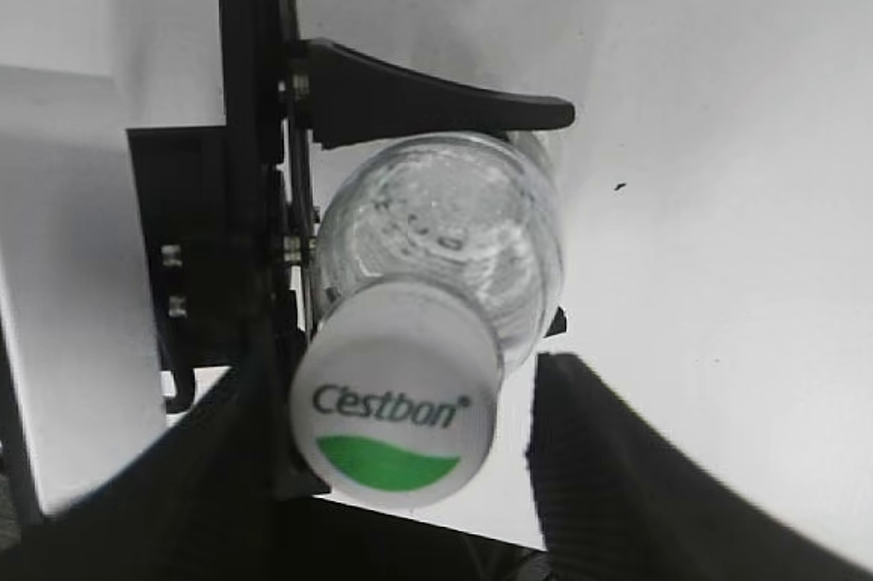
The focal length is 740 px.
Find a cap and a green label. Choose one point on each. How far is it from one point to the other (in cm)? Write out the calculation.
Cap: at (399, 375), depth ≈ 10.8 cm
Green label: at (372, 464), depth ≈ 11.3 cm
Difference in the image plane ≈ 1.5 cm
Depth difference = 11.3 - 10.8 = 0.5 cm
Straight-line distance = √(difference in the image plane² + depth difference²) = √(1.5² + 0.5²) = 1.6 cm
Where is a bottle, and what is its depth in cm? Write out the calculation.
Position in the image: (440, 257)
Opposite edges: (319, 298), (540, 336)
Size in the image = √((540 - 319)² + (336 - 298)²) = 224 px
Physical size ≈ 5.1 cm
Depth = focal length · physical size / size in the image = 740 · 5.1 / 224 = 16.8 cm
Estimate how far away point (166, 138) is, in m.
0.178
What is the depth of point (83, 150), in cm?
11.3
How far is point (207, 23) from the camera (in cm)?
27.9
